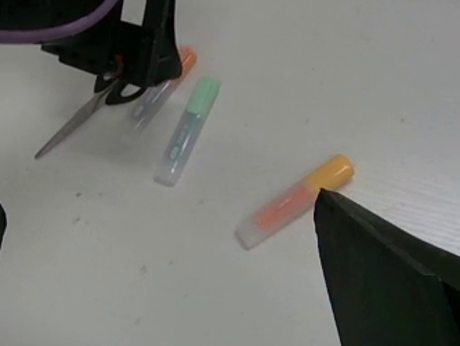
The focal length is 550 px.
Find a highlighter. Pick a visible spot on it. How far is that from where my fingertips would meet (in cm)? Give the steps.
Where the fingertips would meet: at (157, 206), depth ≈ 14.9 cm
Highlighter: at (264, 222), depth ≈ 49.3 cm
Forward = object depth - fingertip depth = 49.3 - 14.9 = 34.4 cm
Right of the fingertips ≈ 8.5 cm
Down from the fingertips ≈ 5.9 cm
Straight-line distance = √(forward² + right² + down²) = √(34.4² + 8.5² + 5.9²) = 35.9 cm
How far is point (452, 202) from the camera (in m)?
0.467
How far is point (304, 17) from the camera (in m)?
0.588
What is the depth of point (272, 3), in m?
0.607
